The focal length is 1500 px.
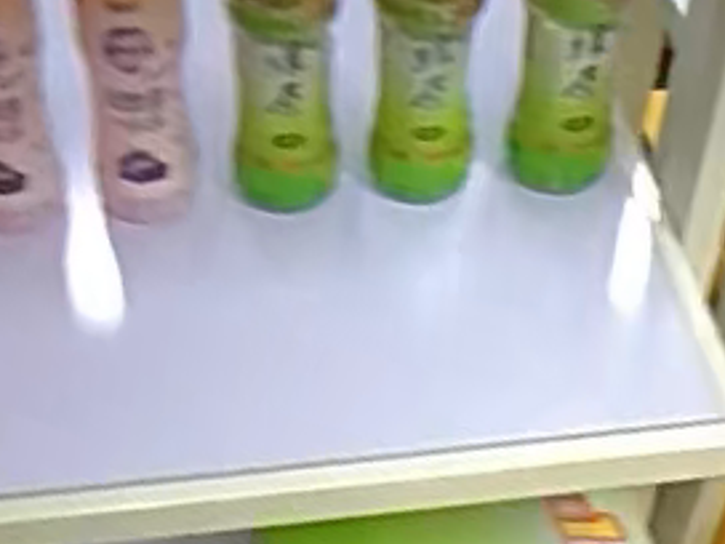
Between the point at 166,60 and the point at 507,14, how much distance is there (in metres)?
0.20

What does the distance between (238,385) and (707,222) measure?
36.2cm

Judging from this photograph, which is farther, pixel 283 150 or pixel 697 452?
pixel 283 150

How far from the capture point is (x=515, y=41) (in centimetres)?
90.5

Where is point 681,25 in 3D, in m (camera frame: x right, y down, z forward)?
(0.252, -0.195, 1.191)

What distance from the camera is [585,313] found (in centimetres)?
96.5

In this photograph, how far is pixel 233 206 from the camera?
3.127ft

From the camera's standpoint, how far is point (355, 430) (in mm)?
961

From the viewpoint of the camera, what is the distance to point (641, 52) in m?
1.20

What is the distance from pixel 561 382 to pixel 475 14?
0.787 ft

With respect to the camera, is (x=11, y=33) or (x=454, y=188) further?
(x=454, y=188)

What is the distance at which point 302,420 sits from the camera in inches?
37.90

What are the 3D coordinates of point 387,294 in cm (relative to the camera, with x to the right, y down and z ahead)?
(1.6, 1.5, 97.2)

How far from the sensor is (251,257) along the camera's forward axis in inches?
37.53

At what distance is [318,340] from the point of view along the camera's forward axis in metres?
0.96

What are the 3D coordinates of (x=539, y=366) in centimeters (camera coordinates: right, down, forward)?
(11.3, 6.1, 96.4)

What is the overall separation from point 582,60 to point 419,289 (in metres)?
0.18

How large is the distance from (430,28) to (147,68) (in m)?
0.16

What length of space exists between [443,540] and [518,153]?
0.25m

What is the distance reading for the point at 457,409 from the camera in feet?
3.15

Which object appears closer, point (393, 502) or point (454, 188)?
point (393, 502)
